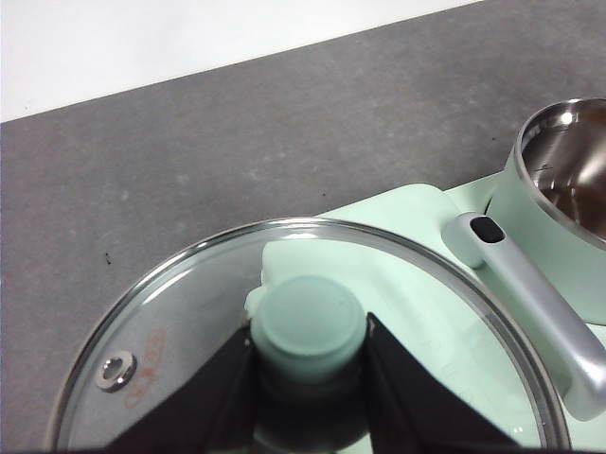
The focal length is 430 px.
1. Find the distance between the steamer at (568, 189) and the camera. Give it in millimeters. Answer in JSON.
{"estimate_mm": 366}
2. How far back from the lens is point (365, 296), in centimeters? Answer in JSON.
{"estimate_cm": 16.2}
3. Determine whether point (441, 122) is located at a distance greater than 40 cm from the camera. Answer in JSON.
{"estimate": true}
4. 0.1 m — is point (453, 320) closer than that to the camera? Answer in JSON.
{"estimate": false}
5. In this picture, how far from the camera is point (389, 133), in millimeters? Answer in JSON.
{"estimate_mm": 541}
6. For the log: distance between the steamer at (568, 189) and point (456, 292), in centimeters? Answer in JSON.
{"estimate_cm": 27.0}
